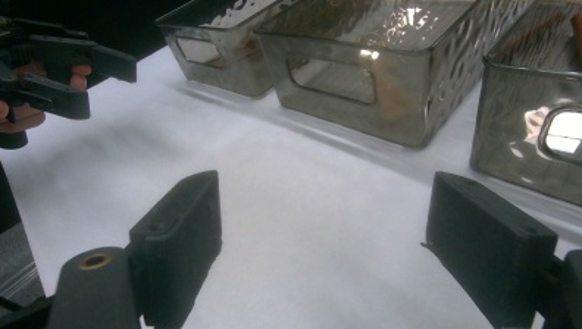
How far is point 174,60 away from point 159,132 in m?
0.19

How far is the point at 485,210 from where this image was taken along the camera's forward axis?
7.2cm

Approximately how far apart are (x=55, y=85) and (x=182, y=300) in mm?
231

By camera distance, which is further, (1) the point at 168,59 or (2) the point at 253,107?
(1) the point at 168,59

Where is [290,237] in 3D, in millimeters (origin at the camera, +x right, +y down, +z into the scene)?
(0, 47, 205)

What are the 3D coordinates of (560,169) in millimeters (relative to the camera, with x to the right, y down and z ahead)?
(139, 3, 161)

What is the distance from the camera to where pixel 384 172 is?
22.3 centimetres

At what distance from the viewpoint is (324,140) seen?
264 mm

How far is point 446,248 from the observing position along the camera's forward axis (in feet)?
0.29

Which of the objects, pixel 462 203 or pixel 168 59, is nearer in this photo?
pixel 462 203

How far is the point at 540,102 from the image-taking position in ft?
0.48

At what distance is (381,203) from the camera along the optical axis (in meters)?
0.20

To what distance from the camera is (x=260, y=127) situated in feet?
0.99

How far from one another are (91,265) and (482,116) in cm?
19.0

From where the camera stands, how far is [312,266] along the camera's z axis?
0.19 meters

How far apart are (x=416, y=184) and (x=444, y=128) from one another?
0.195 ft

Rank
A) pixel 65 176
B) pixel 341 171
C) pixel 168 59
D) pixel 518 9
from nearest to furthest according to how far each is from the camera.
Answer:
1. pixel 341 171
2. pixel 518 9
3. pixel 65 176
4. pixel 168 59

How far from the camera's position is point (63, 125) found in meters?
0.41

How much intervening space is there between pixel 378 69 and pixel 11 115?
30.1 cm

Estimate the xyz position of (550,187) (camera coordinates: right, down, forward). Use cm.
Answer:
(14.2, 1.2, 17.1)

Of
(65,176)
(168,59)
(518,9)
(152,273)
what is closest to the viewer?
(152,273)

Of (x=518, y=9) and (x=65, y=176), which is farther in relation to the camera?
(x=65, y=176)

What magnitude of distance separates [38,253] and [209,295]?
0.534ft
